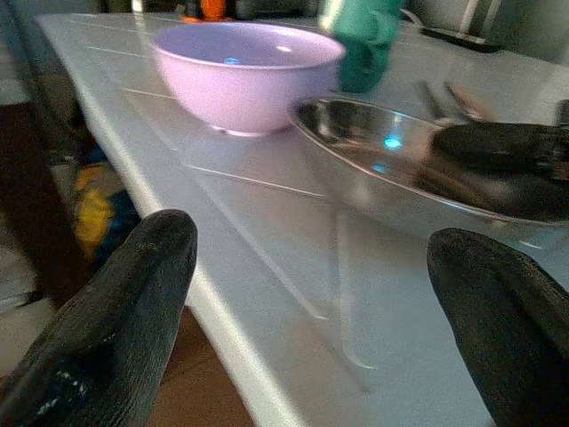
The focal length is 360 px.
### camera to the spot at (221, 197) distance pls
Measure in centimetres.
21.2 cm.

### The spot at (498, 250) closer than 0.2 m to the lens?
Yes.

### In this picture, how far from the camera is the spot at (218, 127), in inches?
10.9 in.

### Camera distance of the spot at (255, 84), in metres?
0.222 m.

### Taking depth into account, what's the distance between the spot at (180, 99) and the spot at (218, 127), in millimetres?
34 mm.

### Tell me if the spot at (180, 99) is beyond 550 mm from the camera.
No.

